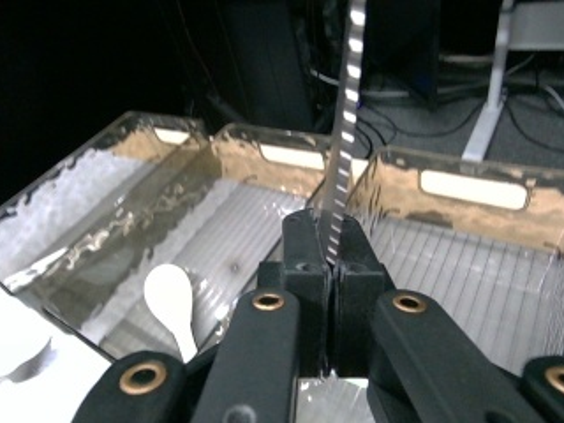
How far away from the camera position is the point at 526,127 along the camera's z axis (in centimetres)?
143.0

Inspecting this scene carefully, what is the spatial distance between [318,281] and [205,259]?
33.6 centimetres

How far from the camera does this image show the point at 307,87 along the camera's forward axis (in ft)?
4.851

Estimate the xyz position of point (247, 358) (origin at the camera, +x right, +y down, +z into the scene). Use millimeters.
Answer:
(-5, 21, 55)

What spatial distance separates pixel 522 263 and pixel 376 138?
4.456ft

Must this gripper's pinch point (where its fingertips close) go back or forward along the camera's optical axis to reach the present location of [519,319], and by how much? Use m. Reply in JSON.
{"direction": "forward", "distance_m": 0.170}

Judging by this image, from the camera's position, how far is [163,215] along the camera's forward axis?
1.334 feet

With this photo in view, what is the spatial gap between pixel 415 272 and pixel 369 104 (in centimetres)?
159.2

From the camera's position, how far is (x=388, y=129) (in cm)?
163.3

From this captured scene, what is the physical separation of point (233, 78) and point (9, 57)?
776 millimetres

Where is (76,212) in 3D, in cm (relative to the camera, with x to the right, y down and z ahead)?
(-27.0, 0.1, 50.0)

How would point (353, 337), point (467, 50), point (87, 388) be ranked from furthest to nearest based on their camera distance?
point (467, 50)
point (87, 388)
point (353, 337)

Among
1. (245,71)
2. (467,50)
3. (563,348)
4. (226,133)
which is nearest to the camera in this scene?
(563,348)

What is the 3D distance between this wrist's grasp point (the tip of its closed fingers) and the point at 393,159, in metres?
0.249

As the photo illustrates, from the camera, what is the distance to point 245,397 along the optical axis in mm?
48

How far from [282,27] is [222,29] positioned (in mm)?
234

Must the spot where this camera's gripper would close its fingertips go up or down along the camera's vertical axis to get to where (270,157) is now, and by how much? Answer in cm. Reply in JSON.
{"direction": "up", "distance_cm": 6.8}

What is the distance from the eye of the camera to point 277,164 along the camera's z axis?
442 mm

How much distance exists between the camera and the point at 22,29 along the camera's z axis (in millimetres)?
949

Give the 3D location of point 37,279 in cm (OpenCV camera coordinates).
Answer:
(-21.1, 5.9, 32.7)

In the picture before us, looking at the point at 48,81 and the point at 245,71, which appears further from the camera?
the point at 245,71

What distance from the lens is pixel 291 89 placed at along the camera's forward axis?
1473 mm

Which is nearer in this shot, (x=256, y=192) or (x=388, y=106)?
(x=256, y=192)

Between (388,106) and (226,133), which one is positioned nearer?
(226,133)

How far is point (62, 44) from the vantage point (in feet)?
3.459

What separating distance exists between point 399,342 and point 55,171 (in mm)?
506

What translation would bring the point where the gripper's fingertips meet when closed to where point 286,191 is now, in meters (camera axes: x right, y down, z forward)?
(-0.003, -0.030, 0.332)
